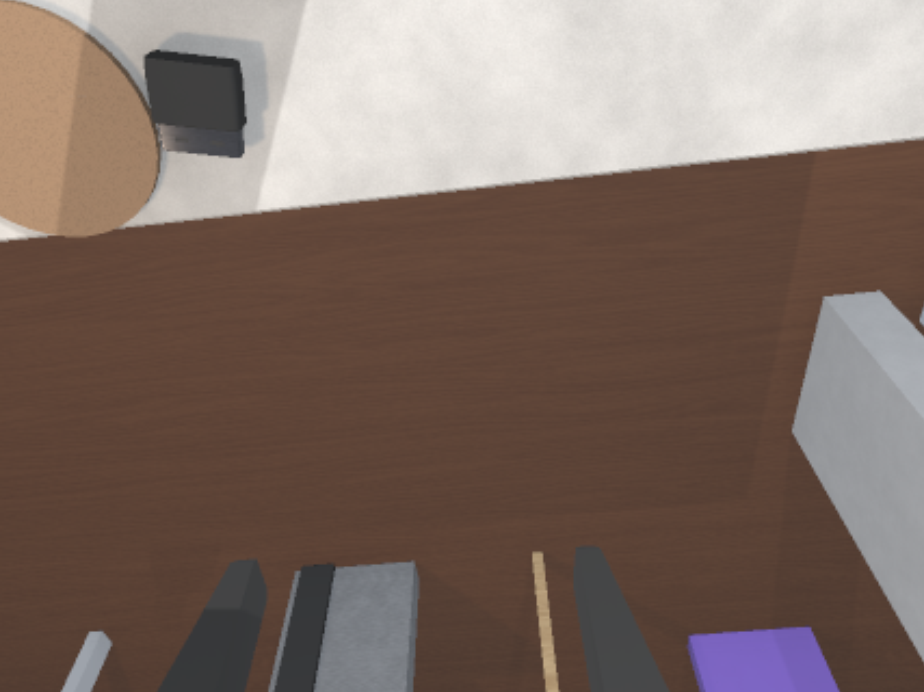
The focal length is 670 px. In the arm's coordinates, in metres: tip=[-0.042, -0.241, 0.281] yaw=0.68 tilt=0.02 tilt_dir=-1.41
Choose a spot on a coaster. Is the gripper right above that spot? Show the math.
Coaster: pixel (33, 117)
Spot straight below the gripper: (442, 140)
Error right in the image ≈ -0.160 m
Error up in the image ≈ 0.015 m
Image right, in the arm's axes = (cos(yaw), sin(yaw)) = (cos(0.68), sin(0.68)) = (0.778, 0.629)
Image up, in the arm's axes = (-sin(yaw), cos(yaw)) = (-0.629, 0.778)
Move = error right × image right + error up × image up = -0.160 × (0.778, 0.629) + 0.015 × (-0.629, 0.778) = (-0.134, -0.089) m
New position = tip + move = (-0.042, -0.241) + (-0.134, -0.089) = (-0.176, -0.330) m
Length of the move = √((-0.134)² + (-0.089)²) = 0.161 m
Lined up (within 0.02 m)? 0.161 ≥ 0.02, so no
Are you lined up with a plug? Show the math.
Plug: pixel (198, 102)
Spot straight below the gripper: (442, 140)
Error right in the image ≈ -0.091 m
Error up in the image ≈ 0.021 m
Image right, in the arm's axes = (cos(yaw), sin(yaw)) = (cos(0.68), sin(0.68)) = (0.778, 0.629)
Image up, in the arm's axes = (-sin(yaw), cos(yaw)) = (-0.629, 0.778)
Move = error right × image right + error up × image up = -0.091 × (0.778, 0.629) + 0.021 × (-0.629, 0.778) = (-0.084, -0.041) m
New position = tip + move = (-0.042, -0.241) + (-0.084, -0.041) = (-0.126, -0.282) m
Length of the move = √((-0.084)² + (-0.041)²) = 0.093 m
Lined up (within 0.02 m)? 0.093 ≥ 0.02, so no
